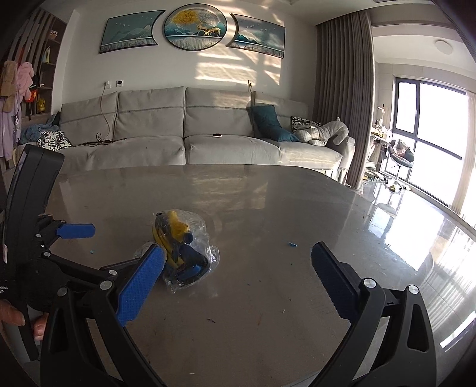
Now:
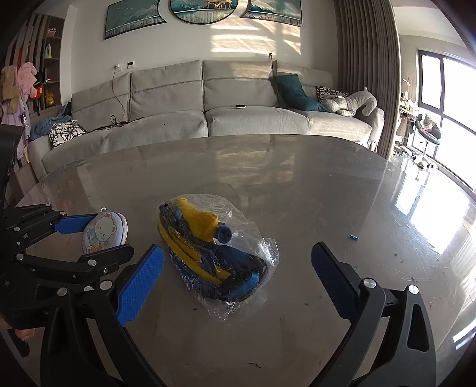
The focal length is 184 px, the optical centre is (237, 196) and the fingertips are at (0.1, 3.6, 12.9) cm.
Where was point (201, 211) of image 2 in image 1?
[180, 221]
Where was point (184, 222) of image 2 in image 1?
[168, 227]
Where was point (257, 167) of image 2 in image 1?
[231, 193]
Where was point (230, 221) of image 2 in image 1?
[198, 232]
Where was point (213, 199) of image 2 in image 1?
[191, 215]
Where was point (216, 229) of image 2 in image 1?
[185, 234]
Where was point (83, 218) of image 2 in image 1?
[82, 226]
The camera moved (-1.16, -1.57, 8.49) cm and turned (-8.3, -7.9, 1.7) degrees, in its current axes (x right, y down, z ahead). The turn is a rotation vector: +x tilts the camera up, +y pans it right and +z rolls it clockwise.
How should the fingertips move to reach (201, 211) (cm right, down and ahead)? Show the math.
In image 1: (180, 221)
Lens distortion: small
Corrected for the turn = (180, 221) rotated by (8.3, 7.9, -1.7) degrees = (208, 195)
Disparity in y = 195 - 211 = -16 px
Pixels from centre = 195 - 196 = -1 px
Depth = (focal length * move down - pixels from centre * move ahead) / disparity = (184 * (-1.57) - (-1) * 8.49) / (-16) = (-288.88 - (-8.49)) / (-16) = -280.39 / (-16) = 17.5 cm
Right of the camera = (x - centre x) * depth / focal length = (201 - 237) * 17.5 / 184 = -3.4 cm
Down from the camera = (y - centre y) * depth / focal length = (211 - 196) * 17.5 / 184 = 1.4 cm
Offset = (right, down, depth) - fingertips = (-3.4, 1.4, 17.5) - (0.1, 3.6, 12.9) = (-3.5, -2.2, 4.6) cm
Would closing now pinch that exact spot? no
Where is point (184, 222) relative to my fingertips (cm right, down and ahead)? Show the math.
In image 1: (168, 227)
Lens distortion: too large to triangulate
Depth by eye ≈ 17.3 cm
Right of the camera ≈ -5.2 cm
Down from the camera ≈ 2.6 cm
Offset = (right, down, depth) - fingertips = (-5.2, 2.6, 17.3) - (0.1, 3.6, 12.9) = (-5.3, -1.0, 4.4) cm
Would closing now pinch that exact spot? no
